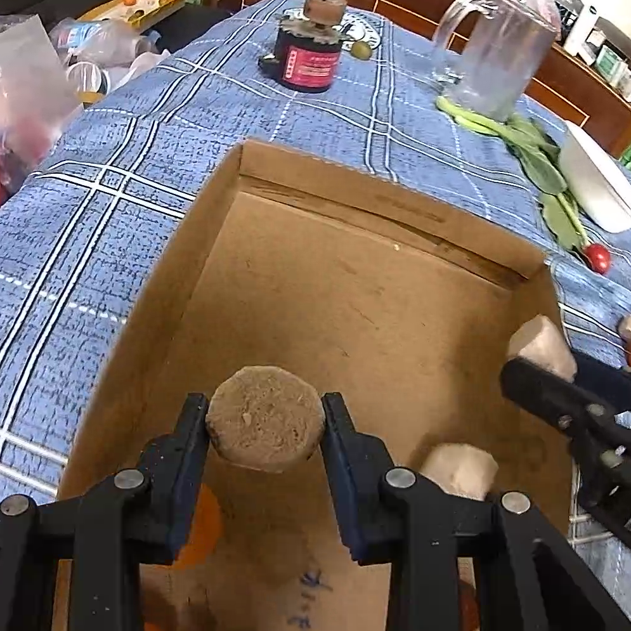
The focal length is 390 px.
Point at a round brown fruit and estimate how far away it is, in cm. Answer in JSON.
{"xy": [264, 425], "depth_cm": 9.6}
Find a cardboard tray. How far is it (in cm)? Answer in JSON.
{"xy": [165, 268], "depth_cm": 15.4}
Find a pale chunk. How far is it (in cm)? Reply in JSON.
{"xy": [460, 469], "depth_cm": 13.3}
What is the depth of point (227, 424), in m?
0.097
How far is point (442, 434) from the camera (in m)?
0.169
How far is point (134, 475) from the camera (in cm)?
7.4
